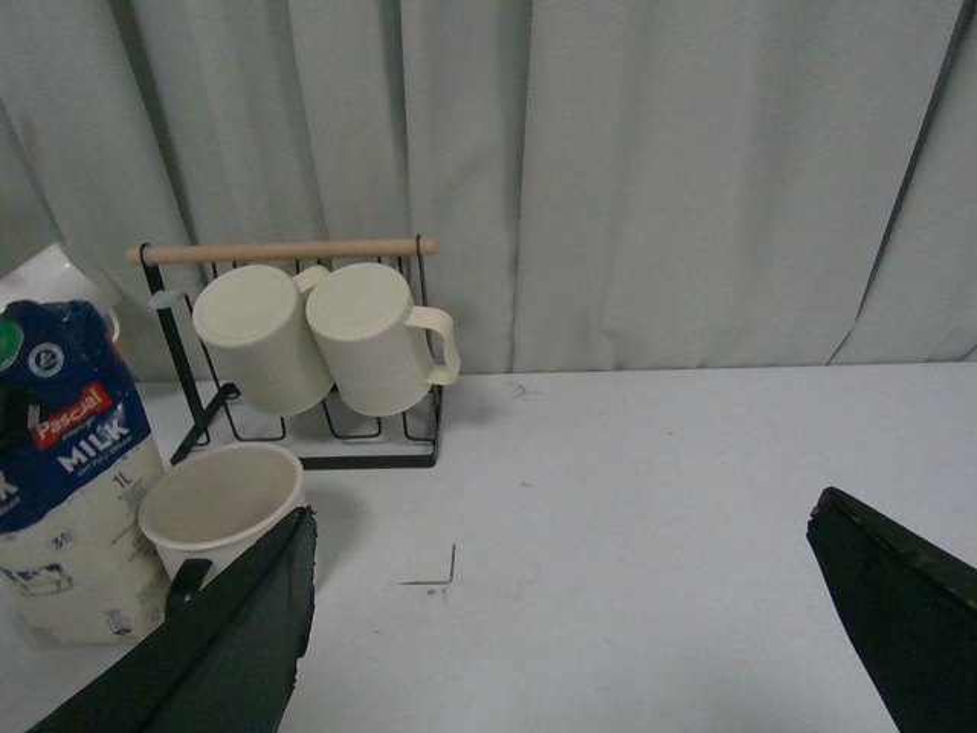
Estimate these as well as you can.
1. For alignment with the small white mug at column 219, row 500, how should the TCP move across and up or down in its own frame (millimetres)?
Left: 193 millimetres, down: 212 millimetres
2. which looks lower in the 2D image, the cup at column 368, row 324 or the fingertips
The fingertips
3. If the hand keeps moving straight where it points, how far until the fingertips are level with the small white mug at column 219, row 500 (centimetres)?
23.8 centimetres
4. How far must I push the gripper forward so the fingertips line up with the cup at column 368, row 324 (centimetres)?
30.2 centimetres
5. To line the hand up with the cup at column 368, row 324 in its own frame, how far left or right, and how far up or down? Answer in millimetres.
Left: 92 millimetres, down: 110 millimetres
